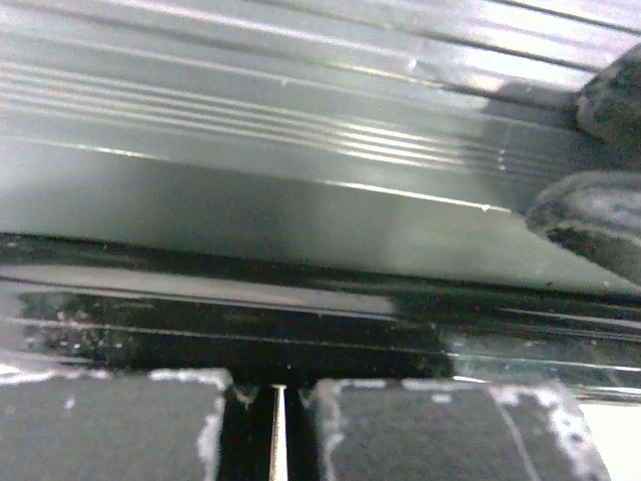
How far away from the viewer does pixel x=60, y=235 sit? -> 1.9 in
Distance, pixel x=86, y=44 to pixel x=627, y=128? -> 2.3 in
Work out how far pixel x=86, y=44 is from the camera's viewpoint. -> 1.6 in
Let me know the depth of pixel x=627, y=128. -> 1.9 in
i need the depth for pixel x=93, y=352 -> 1.9 in
